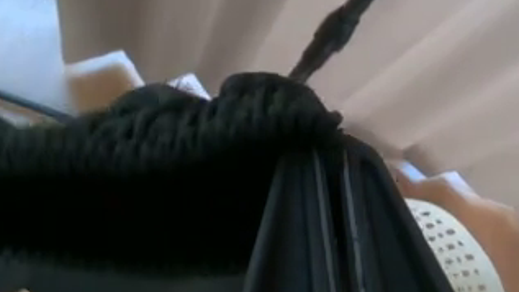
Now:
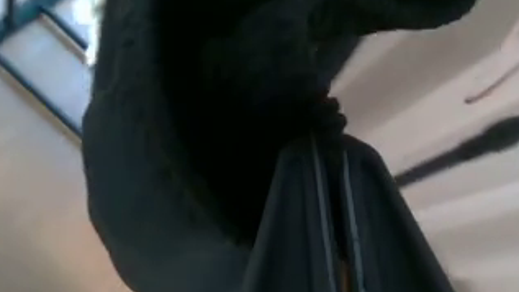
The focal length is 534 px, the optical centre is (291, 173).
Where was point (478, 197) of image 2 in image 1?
[387, 71]
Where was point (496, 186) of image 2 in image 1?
[396, 54]
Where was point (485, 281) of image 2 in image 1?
[432, 143]
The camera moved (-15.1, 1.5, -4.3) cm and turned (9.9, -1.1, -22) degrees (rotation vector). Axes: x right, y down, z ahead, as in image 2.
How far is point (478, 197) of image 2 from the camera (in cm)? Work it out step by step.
In image 1: (387, 71)
Lens distortion: small
Corrected for the turn = (387, 71) rotated by (-9.9, 1.1, 22) degrees = (410, 207)
Parallax in x = 410 - 478 = -68 px
Pixels from centre = 410 - 291 = 119 px
Depth = (focal length · move right - pixels from centre · move ahead) / parallax = (534 · (-15.1) - 119 · (-4.3)) / (-68) = (-8063.4 - (-511.7)) / (-68) = -7551.7 / (-68) = 111.1 cm
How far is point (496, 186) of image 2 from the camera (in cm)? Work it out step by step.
In image 1: (396, 54)
Lens distortion: small
Corrected for the turn = (396, 54) rotated by (-9.9, 1.1, 22) degrees = (424, 195)
Parallax in x = 424 - 496 = -72 px
Pixels from centre = 424 - 291 = 133 px
Depth = (focal length · move right - pixels from centre · move ahead) / parallax = (534 · (-15.1) - 133 · (-4.3)) / (-72) = (-8063.4 - (-571.9)) / (-72) = -7491.5 / (-72) = 104.0 cm
